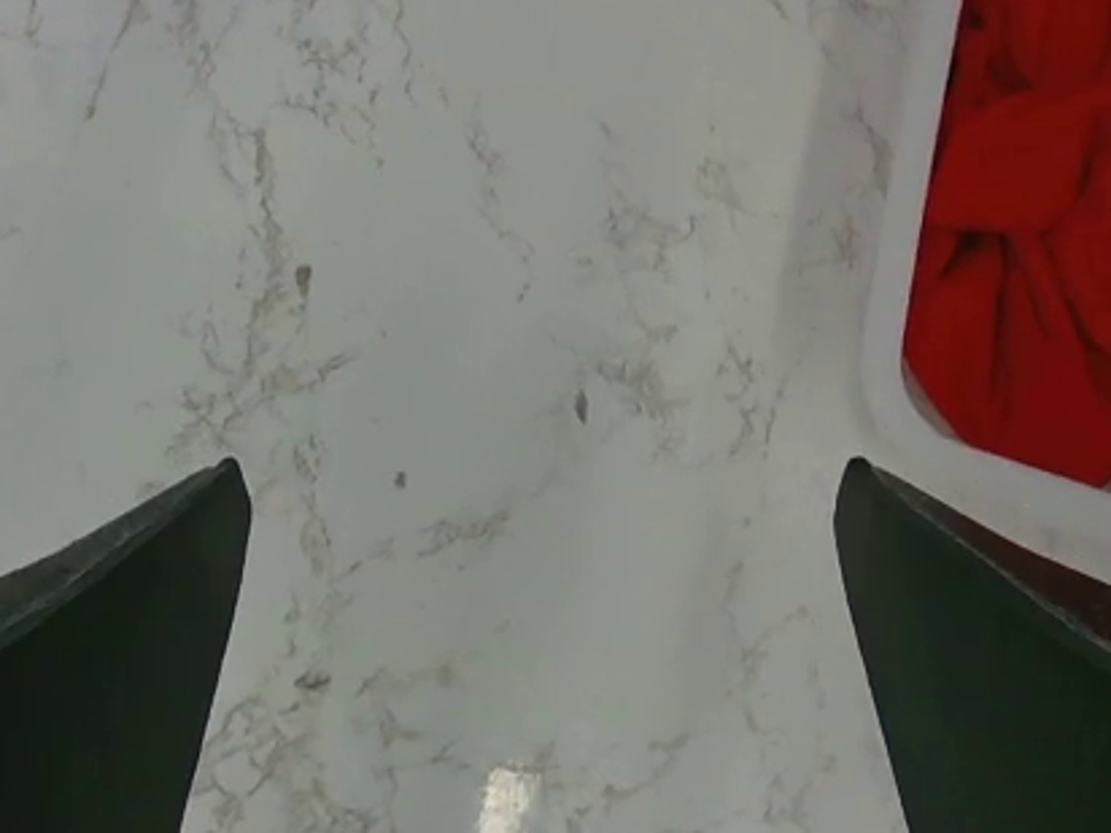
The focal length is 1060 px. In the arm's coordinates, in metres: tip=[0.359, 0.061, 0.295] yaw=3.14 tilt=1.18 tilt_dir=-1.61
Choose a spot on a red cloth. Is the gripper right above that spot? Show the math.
Red cloth: pixel (1090, 125)
Spot straight below the gripper: (474, 619)
Offset right in the picture ~ 0.234 m
Offset up in the picture ~ 0.180 m
Picture right, in the arm's axes = (cos(yaw), sin(yaw)) = (cos(3.14), sin(3.14)) = (-1.000, 0.002)
Picture up, in the arm's axes = (-sin(yaw), cos(yaw)) = (-0.002, -1.000)
Move = offset right * picture right + offset up * picture up = 0.234 * (-1.000, 0.002) + 0.180 * (-0.002, -1.000) = (-0.234, -0.180) m
Target = tip + move = (0.359, 0.061) + (-0.234, -0.180) = (0.125, -0.119) m
Distance to move = sqrt((-0.234)**2 + (-0.180)**2) = 0.295 m
Lined up (within 0.02 m)? 0.295 >= 0.02, so no
